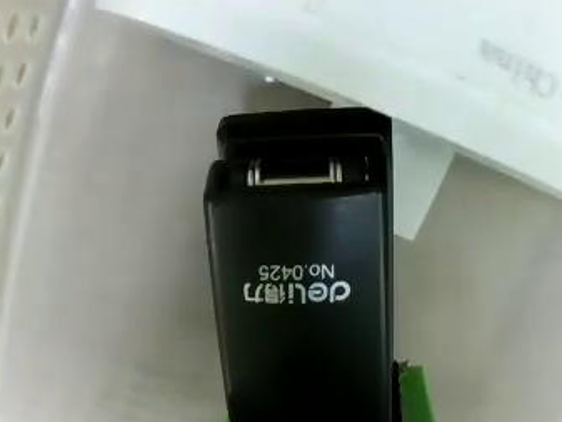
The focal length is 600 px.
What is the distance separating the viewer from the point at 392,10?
0.274 feet

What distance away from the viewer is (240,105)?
15.8 cm

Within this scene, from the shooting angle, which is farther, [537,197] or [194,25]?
[537,197]

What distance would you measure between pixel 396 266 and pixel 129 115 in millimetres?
85

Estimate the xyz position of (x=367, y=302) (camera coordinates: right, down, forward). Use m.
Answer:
(0.015, 0.015, 0.100)

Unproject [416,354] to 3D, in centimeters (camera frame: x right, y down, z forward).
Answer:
(4.1, 4.3, 17.7)

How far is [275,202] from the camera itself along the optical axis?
0.318ft

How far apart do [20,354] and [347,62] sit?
14.6 centimetres

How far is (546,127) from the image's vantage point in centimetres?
9.0

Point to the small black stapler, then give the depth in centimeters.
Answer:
[299, 376], 10.4 centimeters

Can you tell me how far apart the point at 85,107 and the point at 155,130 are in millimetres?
21

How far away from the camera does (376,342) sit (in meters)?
0.102

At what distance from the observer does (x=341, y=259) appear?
99mm

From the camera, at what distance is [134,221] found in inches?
6.56

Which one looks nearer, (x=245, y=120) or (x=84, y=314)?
(x=245, y=120)

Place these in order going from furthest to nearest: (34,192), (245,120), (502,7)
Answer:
(34,192)
(245,120)
(502,7)

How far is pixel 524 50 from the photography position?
85 mm
